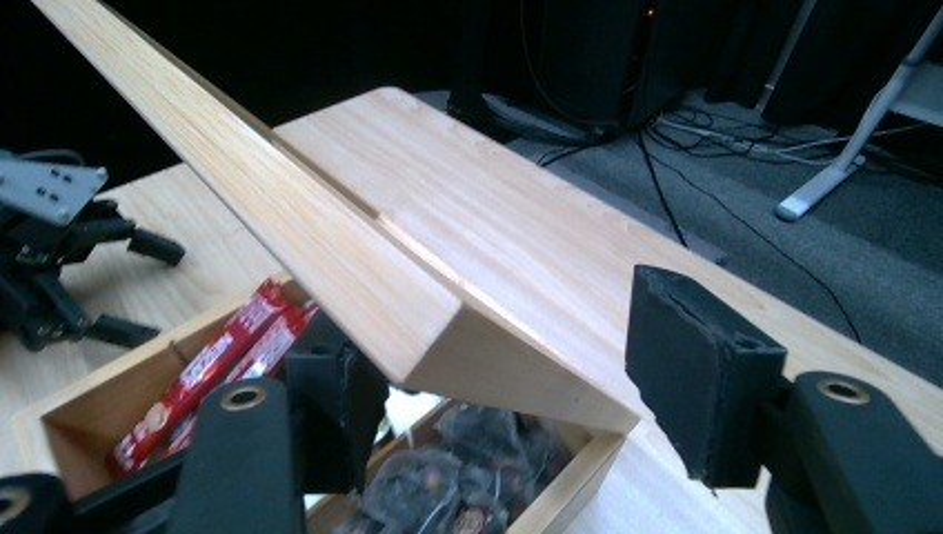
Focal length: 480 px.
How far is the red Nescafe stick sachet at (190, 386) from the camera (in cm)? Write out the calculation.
True span ≈ 14.6 cm
Edges: (112, 473), (281, 287)
Span in the image = sqrt((281 - 112)^2 + (473 - 287)^2) = 251 px
Distance from the camera = focal length * true span / span in the image = 480 * 14.6 / 251 = 27.9 cm
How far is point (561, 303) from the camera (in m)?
0.405
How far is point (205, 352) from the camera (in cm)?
29.1
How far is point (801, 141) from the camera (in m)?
1.784
